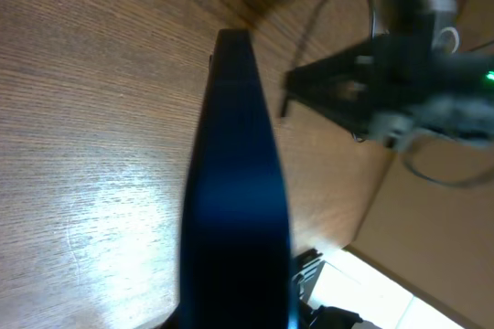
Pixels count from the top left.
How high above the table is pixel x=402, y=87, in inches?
~5.1 in.

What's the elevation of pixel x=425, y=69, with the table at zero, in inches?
~5.4 in.

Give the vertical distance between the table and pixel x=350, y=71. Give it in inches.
~3.3 in.

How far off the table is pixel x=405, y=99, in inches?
~5.3 in.

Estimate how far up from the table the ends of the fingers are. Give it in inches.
~5.5 in.

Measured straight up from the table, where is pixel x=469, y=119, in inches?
~6.6 in.

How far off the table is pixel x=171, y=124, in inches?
~0.0 in.

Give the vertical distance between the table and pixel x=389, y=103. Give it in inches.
~5.0 in.

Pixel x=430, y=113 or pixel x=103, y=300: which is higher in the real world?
Pixel x=430, y=113.

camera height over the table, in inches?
~7.2 in.

